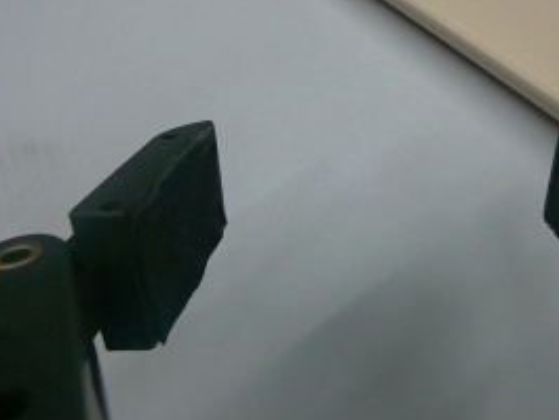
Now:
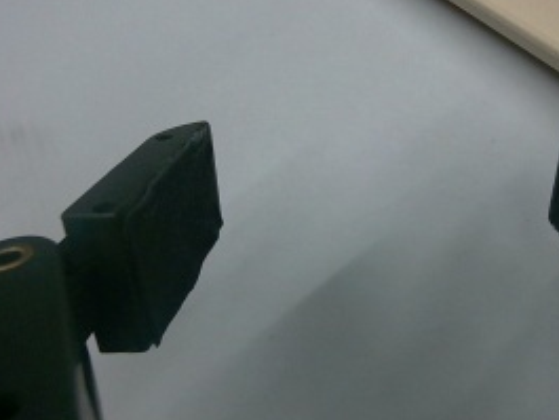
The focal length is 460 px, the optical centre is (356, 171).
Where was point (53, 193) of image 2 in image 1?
[63, 206]
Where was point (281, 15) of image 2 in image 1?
[290, 49]
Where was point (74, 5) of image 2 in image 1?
[91, 28]
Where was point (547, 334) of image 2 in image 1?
[534, 355]
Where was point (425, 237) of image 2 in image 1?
[421, 261]
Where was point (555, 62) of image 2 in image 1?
[544, 104]
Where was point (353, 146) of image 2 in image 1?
[355, 173]
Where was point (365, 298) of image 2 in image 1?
[364, 317]
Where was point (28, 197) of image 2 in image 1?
[38, 209]
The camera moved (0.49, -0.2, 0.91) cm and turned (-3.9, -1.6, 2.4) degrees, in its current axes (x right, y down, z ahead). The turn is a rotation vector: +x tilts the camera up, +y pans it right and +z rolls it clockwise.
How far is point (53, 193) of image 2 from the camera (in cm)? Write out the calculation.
Same point in image 1: (63, 206)
Lens distortion: small
Corrected for the turn = (63, 206) rotated by (3.9, 1.6, -2.4) degrees = (83, 186)
Disparity in x = 83 - 53 = 30 px
Pixels from centre = 83 - 356 = -273 px
Depth = (focal length * move right - pixels from centre * move ahead) / disparity = (460 * 0.49 - (-273) * 0.91) / 30 = (225.4 - (-248.43)) / 30 = 473.83 / 30 = 15.8 cm
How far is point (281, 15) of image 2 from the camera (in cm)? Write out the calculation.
Same point in image 1: (290, 49)
Lens distortion: small
Corrected for the turn = (290, 49) rotated by (3.9, 1.6, -2.4) degrees = (296, 18)
Disparity in x = 296 - 281 = 15 px
Pixels from centre = 296 - 356 = -60 px
Depth = (focal length * move right - pixels from centre * move ahead) / disparity = (460 * 0.49 - (-60) * 0.91) / 15 = (225.4 - (-54.6)) / 15 = 280 / 15 = 18.7 cm
